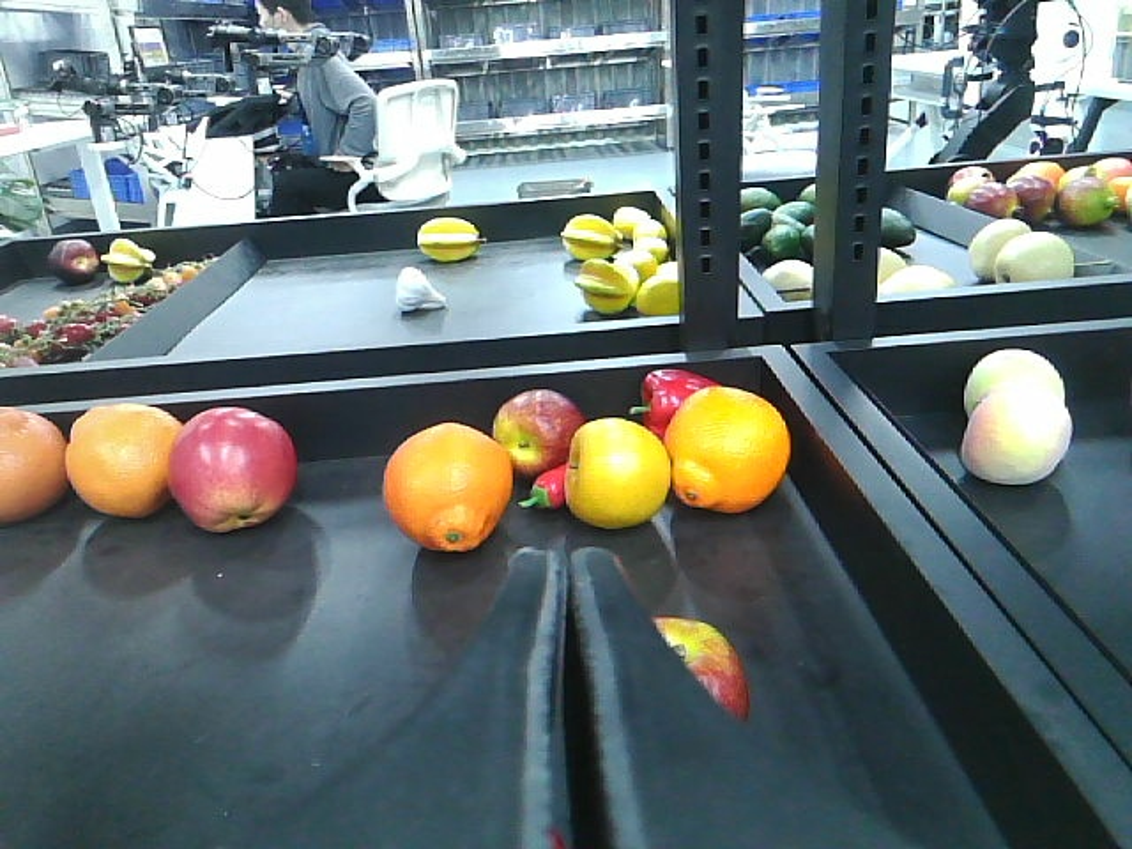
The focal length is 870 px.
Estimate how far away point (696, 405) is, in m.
0.66
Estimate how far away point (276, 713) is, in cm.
50.5
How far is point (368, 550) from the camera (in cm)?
66.0
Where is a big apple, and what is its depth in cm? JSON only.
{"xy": [234, 460], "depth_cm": 66.4}
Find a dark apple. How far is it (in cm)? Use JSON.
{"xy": [73, 260], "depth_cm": 146.0}
